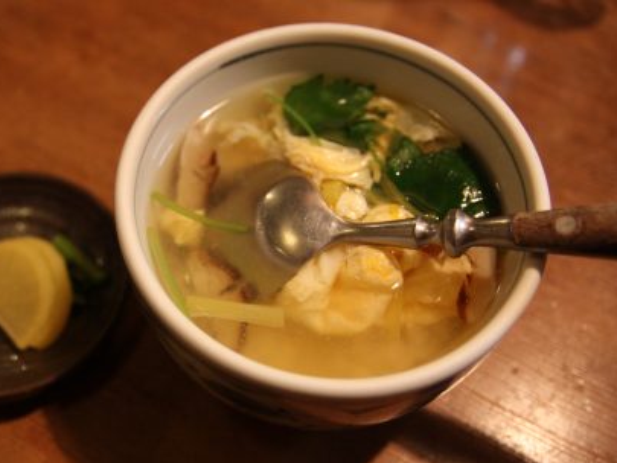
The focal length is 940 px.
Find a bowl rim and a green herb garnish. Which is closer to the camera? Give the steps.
Bowl rim: at (276, 373), depth ≈ 23.1 cm
Green herb garnish: at (439, 180), depth ≈ 28.9 cm
Compare the depths: 23.1 < 28.9
Closer to the camera: bowl rim
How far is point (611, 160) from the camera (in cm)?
35.2
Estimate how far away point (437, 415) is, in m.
0.29
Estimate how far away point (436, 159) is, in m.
0.29
